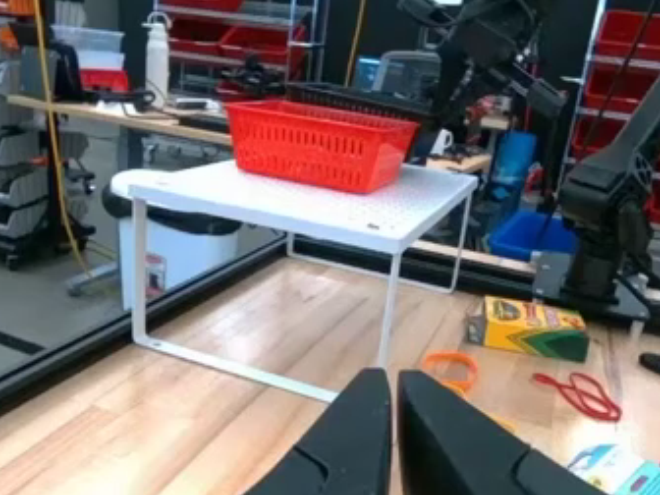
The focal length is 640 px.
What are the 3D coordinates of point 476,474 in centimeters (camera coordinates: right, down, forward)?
(1.6, 2.5, 6.7)

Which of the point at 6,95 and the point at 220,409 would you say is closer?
the point at 220,409

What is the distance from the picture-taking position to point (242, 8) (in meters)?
4.543

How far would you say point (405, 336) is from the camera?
0.603 m

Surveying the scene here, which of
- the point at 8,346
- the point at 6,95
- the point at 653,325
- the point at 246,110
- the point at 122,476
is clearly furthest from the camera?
the point at 6,95

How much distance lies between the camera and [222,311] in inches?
24.18

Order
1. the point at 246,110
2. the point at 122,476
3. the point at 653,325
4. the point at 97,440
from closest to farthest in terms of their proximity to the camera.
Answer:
the point at 122,476 → the point at 97,440 → the point at 246,110 → the point at 653,325

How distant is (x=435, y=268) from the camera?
761mm

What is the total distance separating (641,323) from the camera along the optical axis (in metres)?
0.669

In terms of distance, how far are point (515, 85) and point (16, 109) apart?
2526mm

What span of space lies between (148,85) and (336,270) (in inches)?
79.48

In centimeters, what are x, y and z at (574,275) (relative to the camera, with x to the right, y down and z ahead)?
(27.4, 3.3, 71.1)

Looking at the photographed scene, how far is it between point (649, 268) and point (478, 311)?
0.653ft

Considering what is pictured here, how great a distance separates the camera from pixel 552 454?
43.6 cm

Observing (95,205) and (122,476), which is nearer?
(122,476)

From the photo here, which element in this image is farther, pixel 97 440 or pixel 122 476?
pixel 97 440

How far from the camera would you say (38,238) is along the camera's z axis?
112.58 inches

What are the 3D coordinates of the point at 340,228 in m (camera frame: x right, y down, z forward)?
(0.007, -0.012, 0.435)

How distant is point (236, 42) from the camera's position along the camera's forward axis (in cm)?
438.3

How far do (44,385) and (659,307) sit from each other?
0.615 meters

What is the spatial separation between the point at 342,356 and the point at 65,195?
8.599ft

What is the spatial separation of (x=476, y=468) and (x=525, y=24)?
566 mm

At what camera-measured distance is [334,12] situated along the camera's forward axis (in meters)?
4.285
